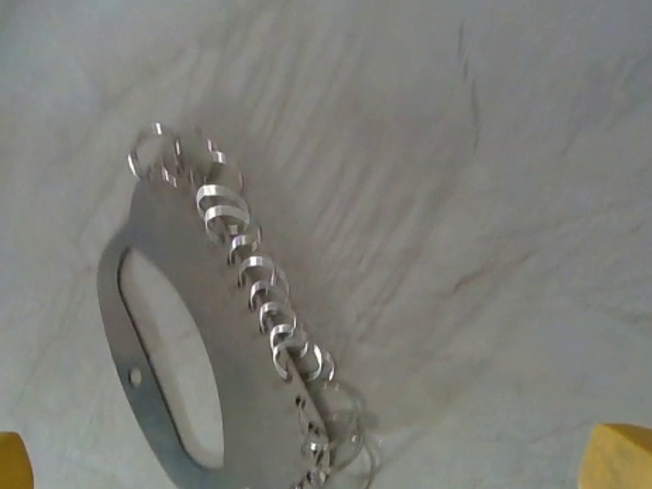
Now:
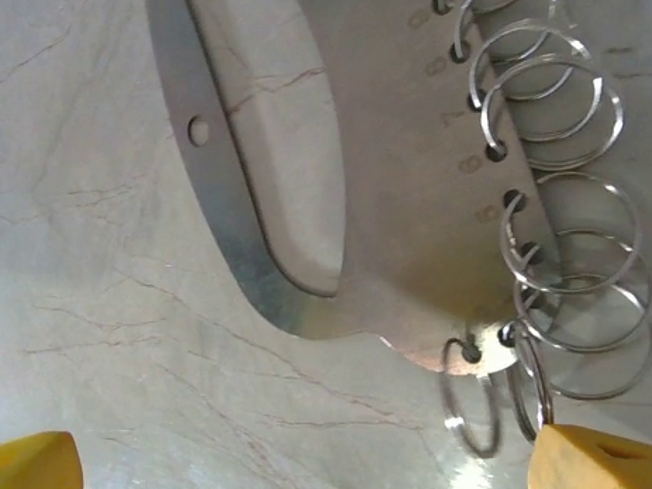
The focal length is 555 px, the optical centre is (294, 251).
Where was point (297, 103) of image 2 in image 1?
[182, 351]
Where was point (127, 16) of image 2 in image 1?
[82, 299]
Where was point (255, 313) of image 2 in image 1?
[164, 482]
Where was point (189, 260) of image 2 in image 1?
[122, 450]
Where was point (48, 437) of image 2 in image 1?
on the gripper
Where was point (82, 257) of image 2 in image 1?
[47, 456]
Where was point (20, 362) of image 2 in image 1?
out of view
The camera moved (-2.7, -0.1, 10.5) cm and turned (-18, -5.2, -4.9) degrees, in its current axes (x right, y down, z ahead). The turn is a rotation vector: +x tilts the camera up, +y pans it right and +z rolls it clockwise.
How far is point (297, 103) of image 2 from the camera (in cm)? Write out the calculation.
Match in image 1: (182, 351)
Lens distortion: small
With the camera's turn undone = (182, 351) rotated by (18, 5.2, 4.9) degrees = (234, 167)
Disparity in y = 167 − 103 = 64 px
Pixels from centre = 167 − 251 = -84 px
Depth = (focal length × move down − pixels from centre × move ahead) / disparity = (555 × (-0.1) − (-84) × 10.5) / 64 = (-55.5 − (-882)) / 64 = 826.5 / 64 = 12.9 cm
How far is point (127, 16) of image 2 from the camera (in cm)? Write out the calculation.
Match in image 1: (82, 299)
Lens distortion: small
With the camera's turn undone = (82, 299) rotated by (18, 5.2, 4.9) degrees = (138, 107)
Disparity in y = 107 − 16 = 91 px
Pixels from centre = 107 − 251 = -144 px
Depth = (focal length × move down − pixels from centre × move ahead) / disparity = (555 × (-0.1) − (-144) × 10.5) / 91 = (-55.5 − (-1512)) / 91 = 1456.5 / 91 = 16.0 cm
